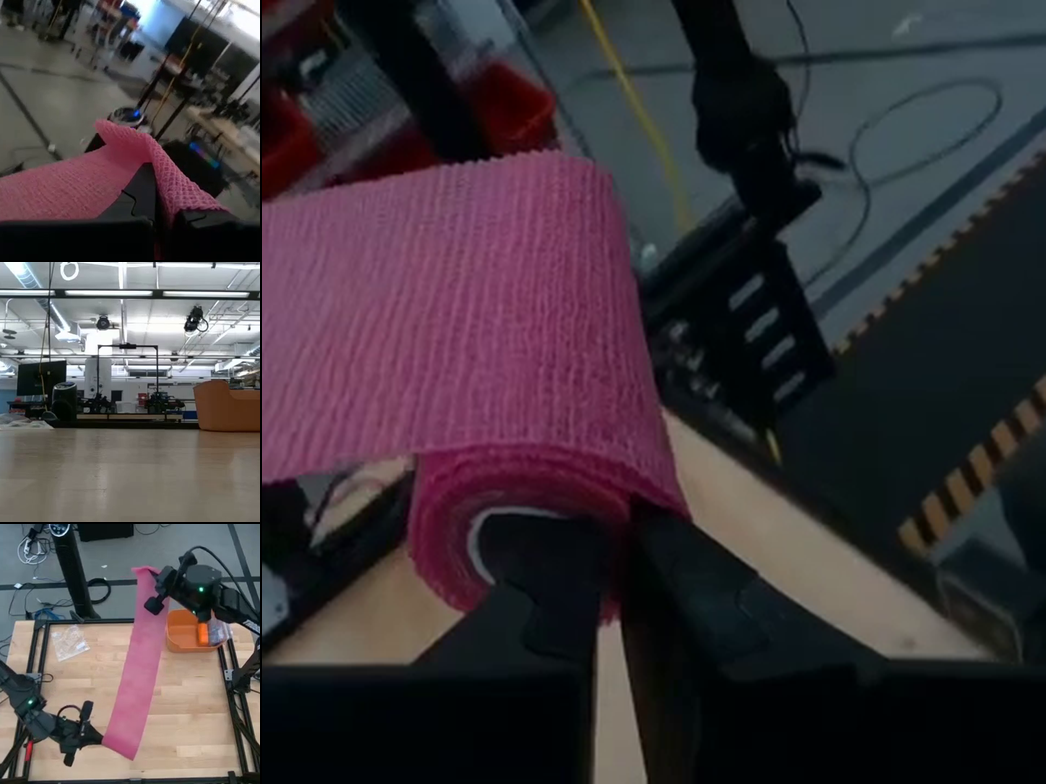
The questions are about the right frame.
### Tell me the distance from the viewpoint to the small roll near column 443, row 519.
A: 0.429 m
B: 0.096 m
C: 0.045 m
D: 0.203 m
B

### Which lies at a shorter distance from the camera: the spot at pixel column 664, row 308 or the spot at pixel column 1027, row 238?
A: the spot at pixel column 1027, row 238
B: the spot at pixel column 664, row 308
B

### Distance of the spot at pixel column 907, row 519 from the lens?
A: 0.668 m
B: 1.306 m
B

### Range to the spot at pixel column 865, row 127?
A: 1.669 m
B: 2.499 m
B

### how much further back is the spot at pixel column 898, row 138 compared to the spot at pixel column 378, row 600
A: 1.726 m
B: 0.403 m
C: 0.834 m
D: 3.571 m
A

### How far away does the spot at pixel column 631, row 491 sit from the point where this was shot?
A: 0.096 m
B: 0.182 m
A

